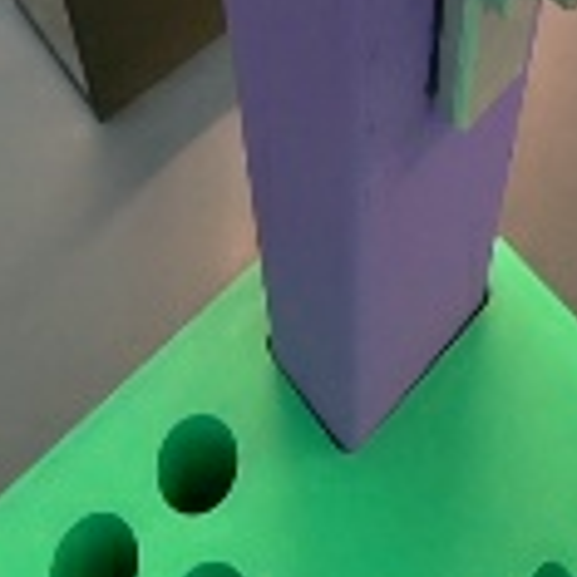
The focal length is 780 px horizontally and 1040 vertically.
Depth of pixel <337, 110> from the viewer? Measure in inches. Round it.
approximately 5 in
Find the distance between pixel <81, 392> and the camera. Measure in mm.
approximately 282 mm
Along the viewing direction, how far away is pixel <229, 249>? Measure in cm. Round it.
approximately 30 cm
